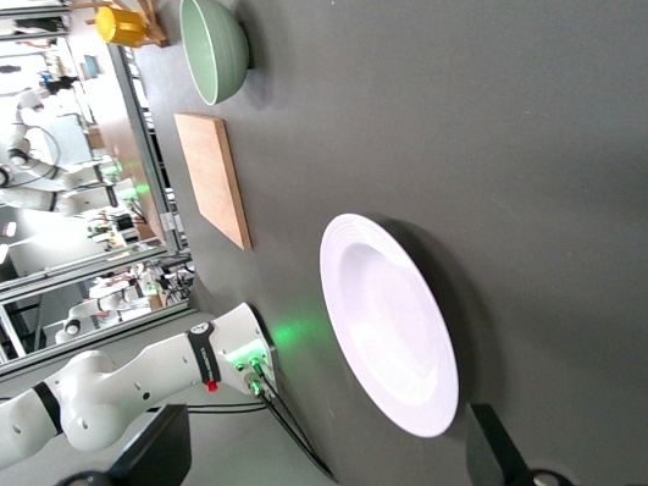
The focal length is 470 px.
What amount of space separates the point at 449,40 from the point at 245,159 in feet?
1.608

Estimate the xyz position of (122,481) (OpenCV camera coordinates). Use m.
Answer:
(-0.049, 0.059, 0.117)

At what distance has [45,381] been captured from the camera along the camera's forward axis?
3.008ft

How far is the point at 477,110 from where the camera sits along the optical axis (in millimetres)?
299

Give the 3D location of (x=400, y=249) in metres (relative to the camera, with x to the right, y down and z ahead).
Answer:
(0.059, 0.005, 0.362)

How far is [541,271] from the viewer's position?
291 mm

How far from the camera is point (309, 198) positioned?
0.578 meters

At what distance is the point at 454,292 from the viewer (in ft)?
1.241

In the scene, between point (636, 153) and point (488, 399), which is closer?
point (636, 153)

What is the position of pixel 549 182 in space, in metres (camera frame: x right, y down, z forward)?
(0.131, -0.035, 0.266)

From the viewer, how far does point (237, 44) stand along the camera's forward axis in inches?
23.00

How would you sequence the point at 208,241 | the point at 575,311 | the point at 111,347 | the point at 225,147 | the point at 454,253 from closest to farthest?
the point at 575,311 → the point at 454,253 → the point at 225,147 → the point at 208,241 → the point at 111,347

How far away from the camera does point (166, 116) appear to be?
1221mm

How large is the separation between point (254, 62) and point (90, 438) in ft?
2.216

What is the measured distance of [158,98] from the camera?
1245mm

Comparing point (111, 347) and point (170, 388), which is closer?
point (170, 388)

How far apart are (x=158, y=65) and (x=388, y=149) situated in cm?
90.5

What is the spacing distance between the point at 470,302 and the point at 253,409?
790mm

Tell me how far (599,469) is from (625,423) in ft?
0.165

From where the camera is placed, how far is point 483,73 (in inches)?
11.29

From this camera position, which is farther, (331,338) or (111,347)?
(111,347)

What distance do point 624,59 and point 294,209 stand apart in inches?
17.99

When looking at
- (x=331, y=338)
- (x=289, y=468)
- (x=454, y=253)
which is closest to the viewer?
(x=454, y=253)
